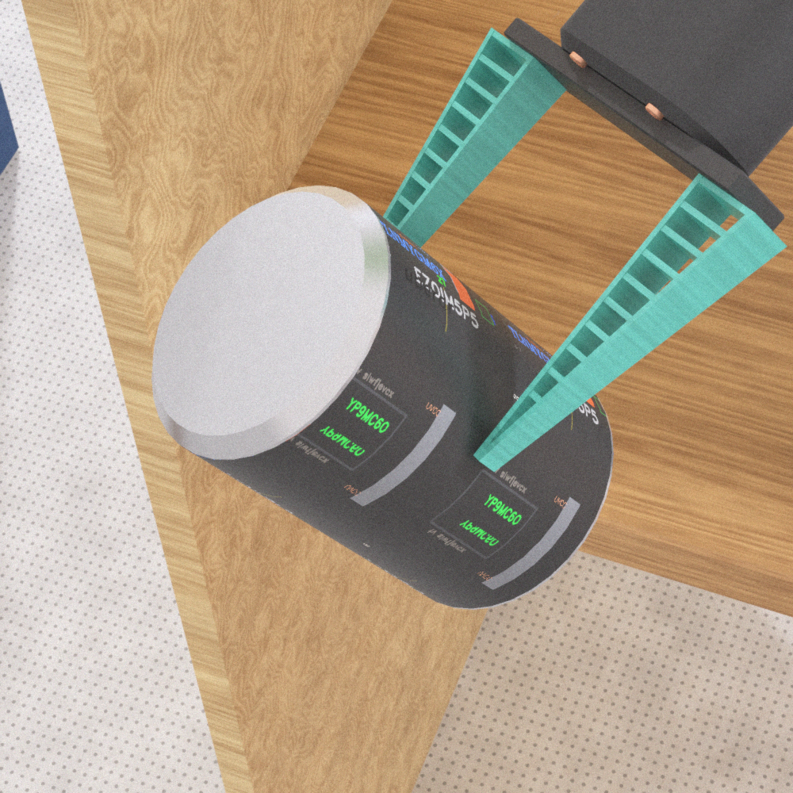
In this photo, of point [645, 135] and point [97, 123], the one closer to the camera is point [645, 135].
Of the two, point [40, 527] and the can located at [373, 400], the farther is point [40, 527].
Point [733, 17] has a depth from the camera of 47.7 cm.
In camera coordinates, point [312, 458] has a depth of 46.5 cm.
The range from the camera to point [676, 254] is 48.2 cm.
The distance from the camera to point [382, 383] is 46.0 cm.
